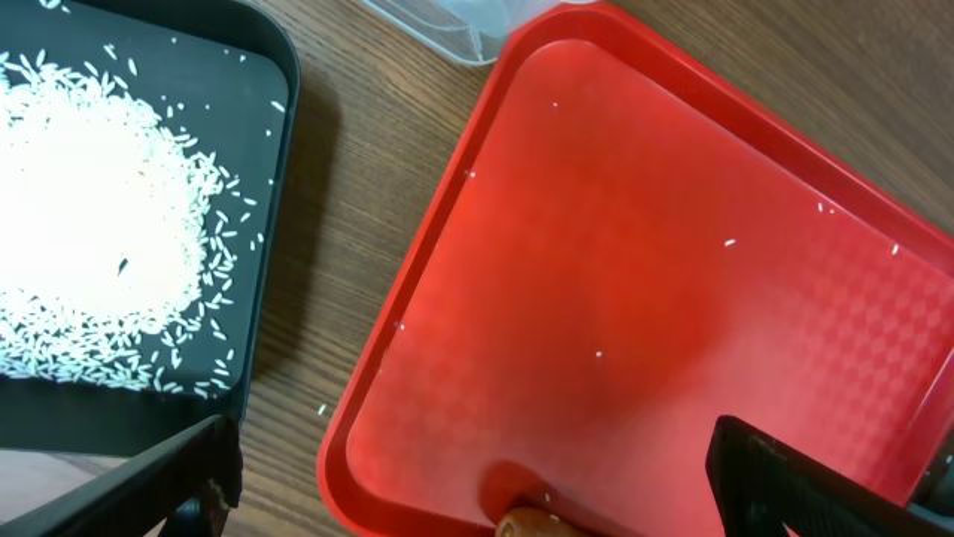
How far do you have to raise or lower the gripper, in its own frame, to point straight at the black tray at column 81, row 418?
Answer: 0.078 m down.
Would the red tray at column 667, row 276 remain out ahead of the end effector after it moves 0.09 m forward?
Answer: Yes.
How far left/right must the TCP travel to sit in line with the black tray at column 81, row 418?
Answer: 0.173 m left.
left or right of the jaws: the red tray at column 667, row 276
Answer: Right.
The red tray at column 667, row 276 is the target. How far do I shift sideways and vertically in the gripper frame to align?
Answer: 0.110 m right and 0.055 m down.
